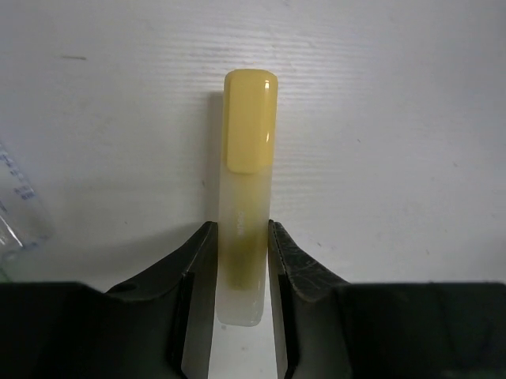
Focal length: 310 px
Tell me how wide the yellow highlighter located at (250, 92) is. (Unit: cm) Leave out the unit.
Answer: 2.3
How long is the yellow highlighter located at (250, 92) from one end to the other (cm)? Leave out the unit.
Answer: 11.7
